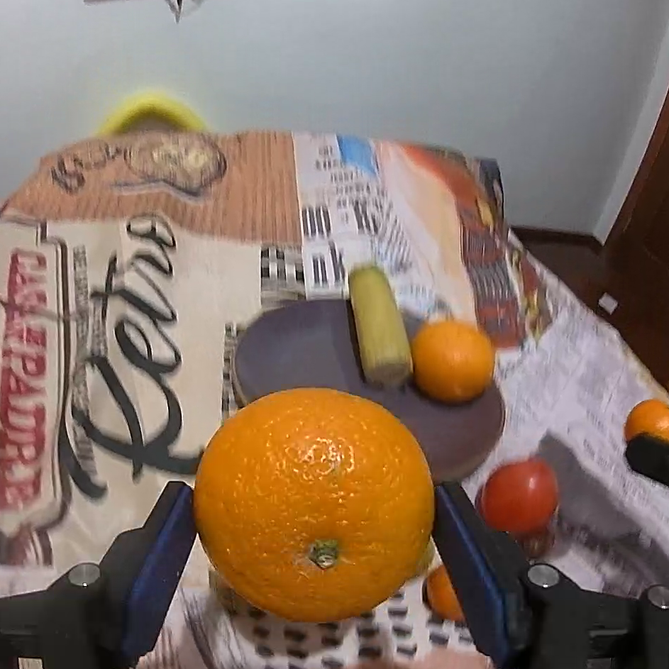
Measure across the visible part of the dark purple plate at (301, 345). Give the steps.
Real size ~ 19.4 cm
Opposite edges: (244, 331), (499, 434)
Size in the image = sqrt((499 - 244)**2 + (434 - 331)**2) = 275 px
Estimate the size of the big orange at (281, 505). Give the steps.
Real size ~ 6.1 cm
Opposite edges: (194, 505), (433, 505)
Size in the image = 433 - 194 = 239 px
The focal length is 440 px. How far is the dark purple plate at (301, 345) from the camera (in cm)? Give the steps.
Distance = focal length * real size / size in the image = 440 * 19.4 / 275 = 31.0 cm
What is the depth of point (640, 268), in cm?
165.2
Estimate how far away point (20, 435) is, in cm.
23.6
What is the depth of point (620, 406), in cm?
33.9
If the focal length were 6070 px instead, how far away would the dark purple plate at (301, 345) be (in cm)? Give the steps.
Distance = focal length * real size / size in the image = 6070 * 19.4 / 275 = 428.2 cm
